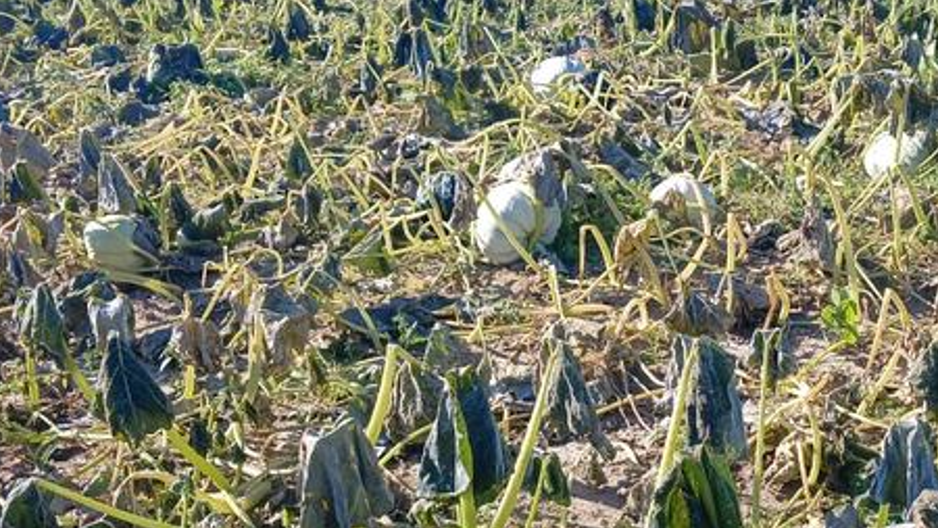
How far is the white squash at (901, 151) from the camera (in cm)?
595.3
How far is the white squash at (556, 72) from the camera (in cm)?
758.6
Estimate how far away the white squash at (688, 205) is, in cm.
546.9
